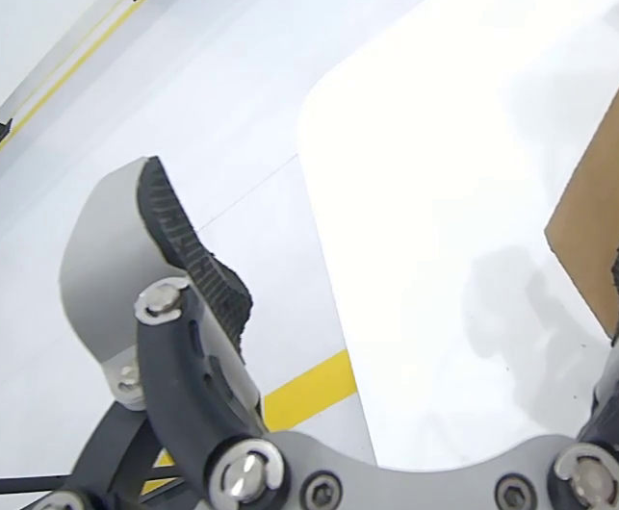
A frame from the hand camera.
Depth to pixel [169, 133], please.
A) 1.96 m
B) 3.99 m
A
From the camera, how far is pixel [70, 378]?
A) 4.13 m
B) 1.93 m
B
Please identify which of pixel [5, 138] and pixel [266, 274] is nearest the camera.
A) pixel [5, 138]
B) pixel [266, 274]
B
